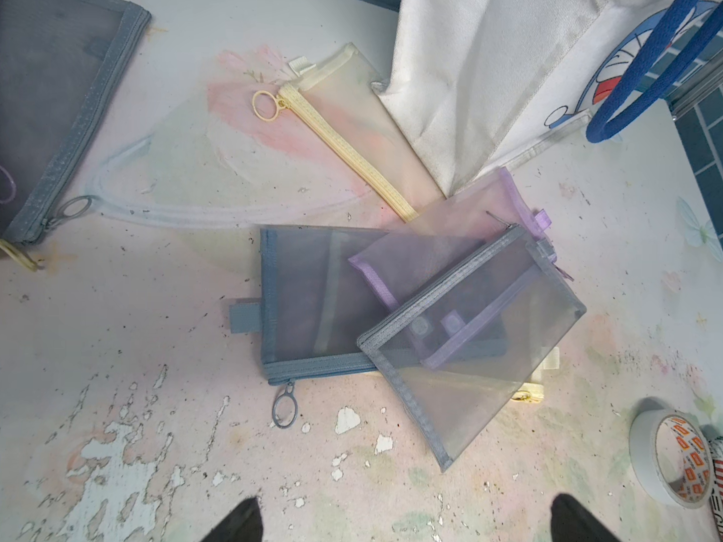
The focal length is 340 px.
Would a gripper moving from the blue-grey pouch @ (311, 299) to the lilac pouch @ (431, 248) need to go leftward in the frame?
No

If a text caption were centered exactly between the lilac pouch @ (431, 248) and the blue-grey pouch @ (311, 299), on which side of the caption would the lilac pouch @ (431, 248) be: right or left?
Right

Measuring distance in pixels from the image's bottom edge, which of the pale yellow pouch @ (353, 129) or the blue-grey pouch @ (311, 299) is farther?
The pale yellow pouch

